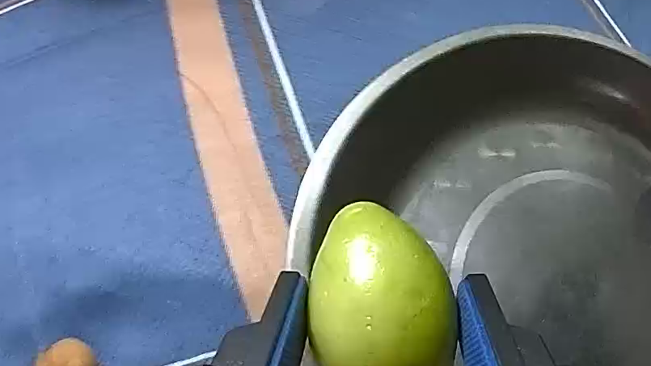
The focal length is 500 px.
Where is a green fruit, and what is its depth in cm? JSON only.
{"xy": [383, 313], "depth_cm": 9.7}
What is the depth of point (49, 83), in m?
0.209
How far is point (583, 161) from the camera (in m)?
0.224
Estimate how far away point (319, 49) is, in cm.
23.4
